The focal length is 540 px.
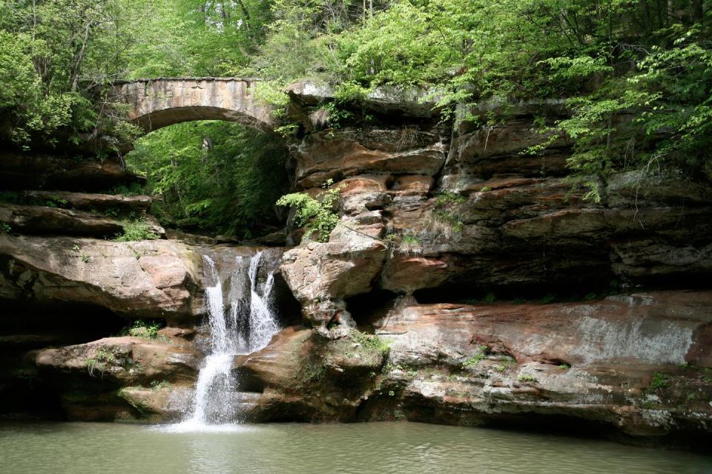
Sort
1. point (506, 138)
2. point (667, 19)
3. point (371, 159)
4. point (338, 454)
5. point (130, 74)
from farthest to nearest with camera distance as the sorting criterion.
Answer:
point (130, 74)
point (371, 159)
point (506, 138)
point (667, 19)
point (338, 454)

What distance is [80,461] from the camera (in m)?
8.80

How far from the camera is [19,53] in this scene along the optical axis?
504 inches

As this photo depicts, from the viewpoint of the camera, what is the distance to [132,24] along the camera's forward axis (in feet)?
54.3

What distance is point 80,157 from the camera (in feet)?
53.0

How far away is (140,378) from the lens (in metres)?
12.4

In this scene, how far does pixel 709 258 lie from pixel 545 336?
3515 mm

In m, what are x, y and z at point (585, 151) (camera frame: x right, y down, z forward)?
(5.00, -1.87, 11.87)

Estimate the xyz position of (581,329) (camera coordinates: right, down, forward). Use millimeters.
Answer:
(4723, 1953, 11422)

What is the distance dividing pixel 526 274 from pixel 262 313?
6958mm

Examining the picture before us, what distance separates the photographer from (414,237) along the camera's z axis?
13914 millimetres

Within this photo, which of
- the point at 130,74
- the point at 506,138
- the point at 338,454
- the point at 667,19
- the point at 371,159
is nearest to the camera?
the point at 338,454

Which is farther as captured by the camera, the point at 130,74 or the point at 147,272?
the point at 130,74

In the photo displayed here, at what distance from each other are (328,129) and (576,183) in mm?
7366

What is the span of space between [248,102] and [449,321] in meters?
9.96

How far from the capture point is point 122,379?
40.3ft

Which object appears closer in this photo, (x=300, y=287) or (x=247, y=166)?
(x=300, y=287)

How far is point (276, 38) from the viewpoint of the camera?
17.5 m

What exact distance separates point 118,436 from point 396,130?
10.4 m

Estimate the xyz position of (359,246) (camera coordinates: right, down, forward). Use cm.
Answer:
(8, 24, 1330)

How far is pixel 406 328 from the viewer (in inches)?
518

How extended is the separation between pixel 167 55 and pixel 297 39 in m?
9.18

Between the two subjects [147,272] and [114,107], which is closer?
[147,272]
